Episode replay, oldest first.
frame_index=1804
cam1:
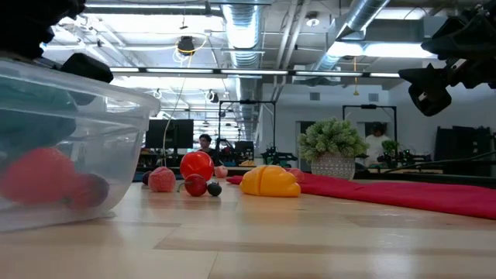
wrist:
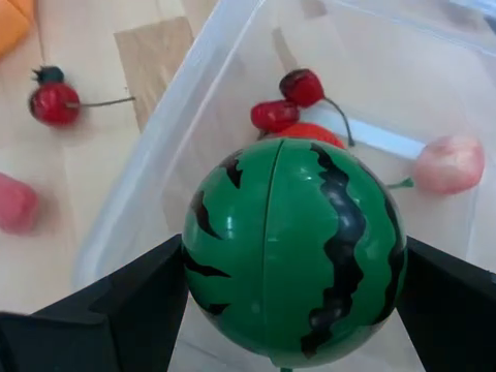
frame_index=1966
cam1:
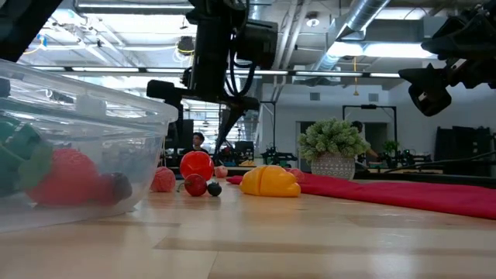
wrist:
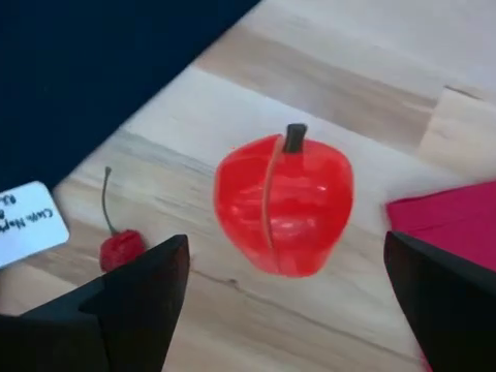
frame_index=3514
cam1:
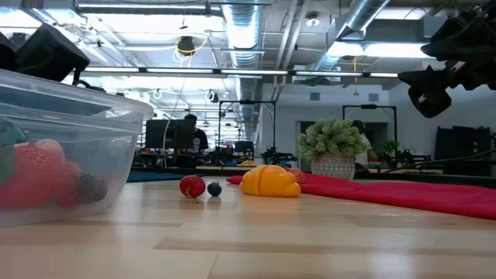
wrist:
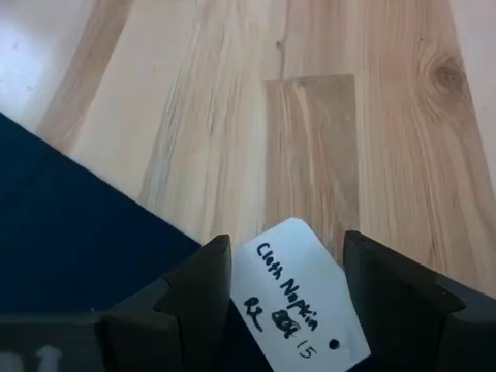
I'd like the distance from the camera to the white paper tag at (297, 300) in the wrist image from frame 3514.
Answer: 10.2 cm
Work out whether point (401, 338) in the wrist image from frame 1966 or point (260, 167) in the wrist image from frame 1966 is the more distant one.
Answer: point (401, 338) in the wrist image from frame 1966
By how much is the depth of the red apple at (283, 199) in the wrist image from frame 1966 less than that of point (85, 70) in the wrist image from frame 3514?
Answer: 7.4 cm
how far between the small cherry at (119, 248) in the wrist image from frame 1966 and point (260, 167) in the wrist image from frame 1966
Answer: 8.5 cm
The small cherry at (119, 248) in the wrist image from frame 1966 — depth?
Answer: 16.4 cm
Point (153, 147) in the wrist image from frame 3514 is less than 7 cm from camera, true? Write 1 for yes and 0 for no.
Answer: 0
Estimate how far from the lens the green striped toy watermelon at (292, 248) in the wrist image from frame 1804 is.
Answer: 7.1 cm
